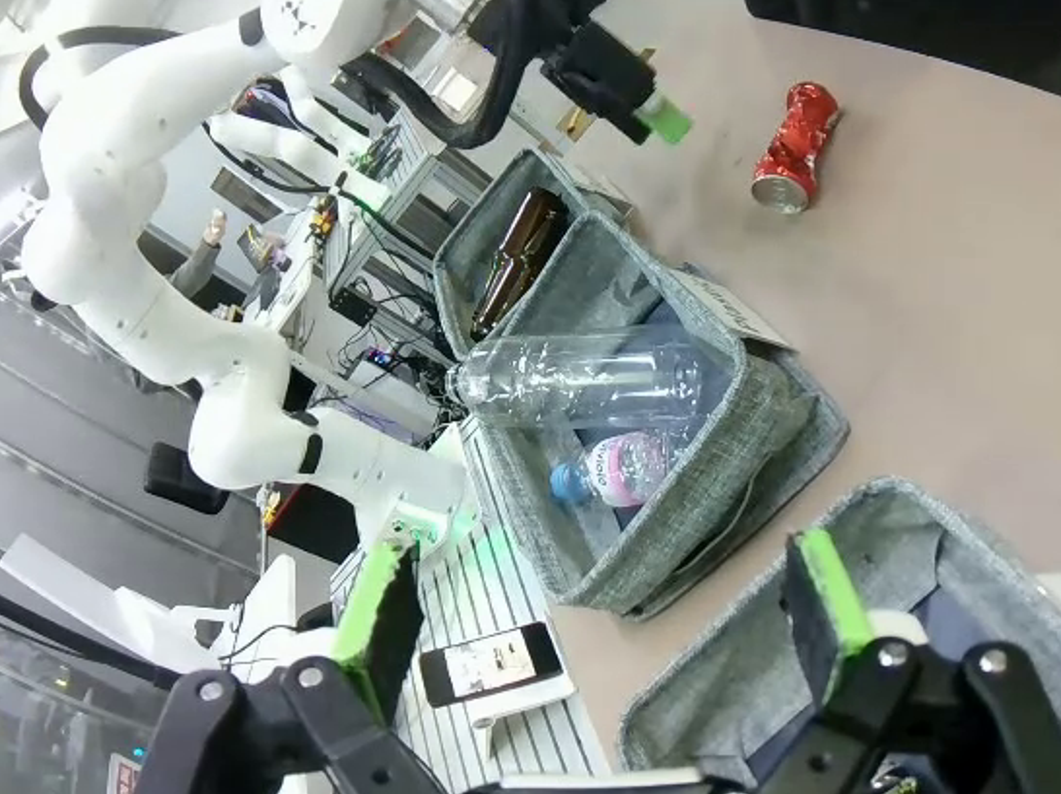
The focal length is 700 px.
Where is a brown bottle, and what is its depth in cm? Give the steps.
Position in the image: (537, 228)
Edge pixels: (476, 338), (554, 197)
Apparent span = √((554 − 476)² + (338 − 197)²) = 161 px
Actual span ≈ 21.1 cm
Depth = focal length × actual span / apparent span = 700 × 21.1 / 161 = 91.7 cm
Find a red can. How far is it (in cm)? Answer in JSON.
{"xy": [784, 185], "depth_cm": 57.5}
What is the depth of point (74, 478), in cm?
324.6
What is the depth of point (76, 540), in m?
3.033
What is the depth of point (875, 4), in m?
0.662
